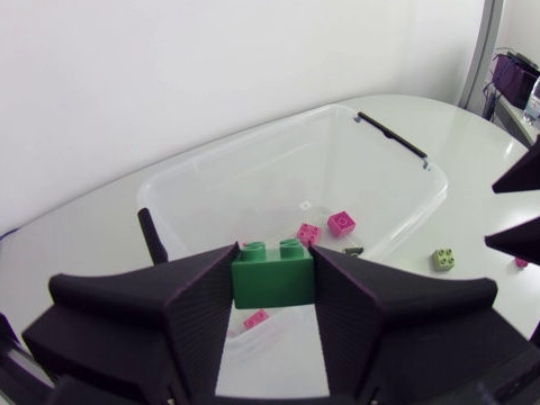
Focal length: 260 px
From the lens, the spot at pixel (394, 239) is about 189 mm away.
The 3D distance between the spot at pixel (358, 213) and the spot at pixel (248, 66) comes to 379 mm.
For the spot at pixel (388, 87) versus the spot at pixel (248, 66), the deeper object is the spot at pixel (388, 87).
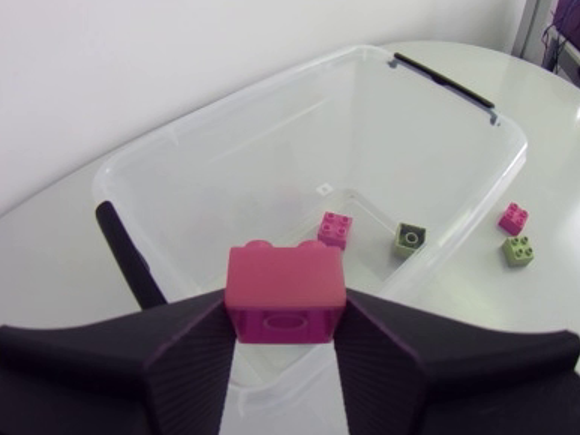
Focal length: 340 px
From the lens, the spot at pixel (316, 225) is about 390 mm away.
The 3D distance between the spot at pixel (525, 410) and the spot at pixel (316, 225) comes to 356 mm.
For the spot at pixel (525, 410) versus the spot at pixel (375, 140), the deeper object is the spot at pixel (375, 140).
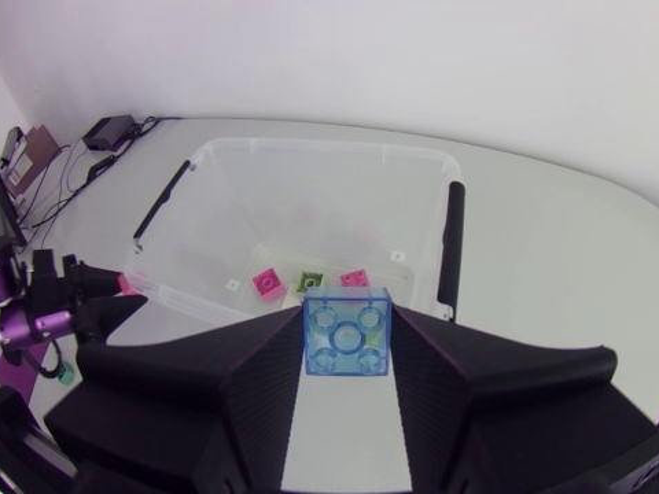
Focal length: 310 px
From the lens, the spot at pixel (519, 54) is about 339 mm away.
The 3D distance between the spot at pixel (218, 33) and the spot at pixel (356, 54) comes to 299 mm.
For the spot at pixel (332, 36) versus the spot at pixel (155, 375), the deeper object is the spot at pixel (332, 36).
